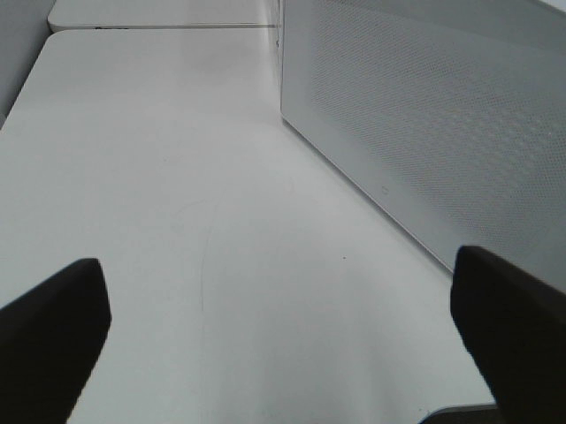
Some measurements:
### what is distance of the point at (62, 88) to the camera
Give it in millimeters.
598 millimeters.

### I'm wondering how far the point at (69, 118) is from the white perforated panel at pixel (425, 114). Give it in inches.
17.2 inches.

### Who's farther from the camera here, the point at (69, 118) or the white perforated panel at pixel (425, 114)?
The point at (69, 118).

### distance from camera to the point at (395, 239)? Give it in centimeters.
43.6 centimeters.

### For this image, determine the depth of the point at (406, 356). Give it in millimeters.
359 millimeters.

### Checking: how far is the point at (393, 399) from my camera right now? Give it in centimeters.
33.6 centimeters.

